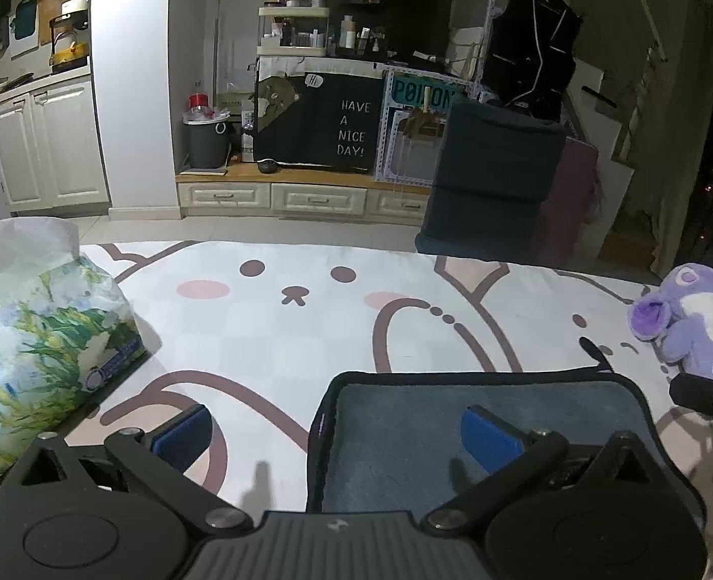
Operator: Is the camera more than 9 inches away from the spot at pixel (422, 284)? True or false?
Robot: True
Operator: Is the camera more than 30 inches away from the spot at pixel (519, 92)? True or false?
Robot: True
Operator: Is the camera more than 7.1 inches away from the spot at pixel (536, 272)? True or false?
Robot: True
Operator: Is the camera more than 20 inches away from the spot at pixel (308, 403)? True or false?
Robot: False
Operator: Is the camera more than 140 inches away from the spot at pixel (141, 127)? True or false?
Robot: False
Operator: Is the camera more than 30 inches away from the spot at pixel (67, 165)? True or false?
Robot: True
